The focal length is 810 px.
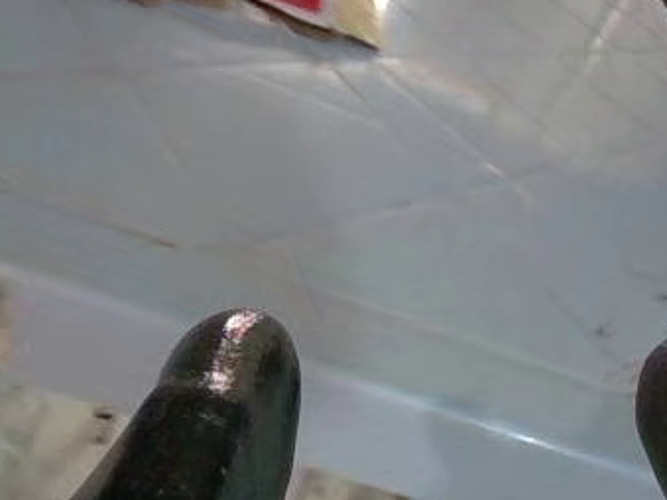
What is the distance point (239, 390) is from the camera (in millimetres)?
81

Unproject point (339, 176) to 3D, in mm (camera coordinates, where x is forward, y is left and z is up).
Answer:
(310, -3, 28)

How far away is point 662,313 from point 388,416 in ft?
0.455

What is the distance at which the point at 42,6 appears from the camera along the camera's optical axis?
0.345 metres

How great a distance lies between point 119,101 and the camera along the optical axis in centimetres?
30.7

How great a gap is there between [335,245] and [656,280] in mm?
145

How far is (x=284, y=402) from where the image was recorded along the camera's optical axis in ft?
0.313

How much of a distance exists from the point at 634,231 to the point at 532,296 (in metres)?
0.101

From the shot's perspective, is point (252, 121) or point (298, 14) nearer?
point (252, 121)

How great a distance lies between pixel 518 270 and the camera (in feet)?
0.969

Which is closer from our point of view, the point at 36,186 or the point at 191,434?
the point at 191,434

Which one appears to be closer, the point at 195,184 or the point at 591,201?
the point at 195,184

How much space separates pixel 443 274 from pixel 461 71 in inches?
7.79

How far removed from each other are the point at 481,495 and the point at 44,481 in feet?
2.791

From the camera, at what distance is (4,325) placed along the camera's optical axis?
0.741 feet

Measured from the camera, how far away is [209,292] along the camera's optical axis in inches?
9.39

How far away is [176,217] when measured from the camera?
10.30 inches

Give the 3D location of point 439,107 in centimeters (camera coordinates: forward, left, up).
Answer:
(39.2, -5.3, 6.9)

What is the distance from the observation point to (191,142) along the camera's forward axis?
0.978 ft

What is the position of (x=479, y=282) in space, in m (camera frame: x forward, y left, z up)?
(0.281, -0.052, -0.012)

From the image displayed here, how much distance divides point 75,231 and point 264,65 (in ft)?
0.482

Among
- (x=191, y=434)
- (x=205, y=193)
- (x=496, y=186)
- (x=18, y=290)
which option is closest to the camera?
(x=191, y=434)

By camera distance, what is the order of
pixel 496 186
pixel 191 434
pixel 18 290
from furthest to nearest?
1. pixel 496 186
2. pixel 18 290
3. pixel 191 434
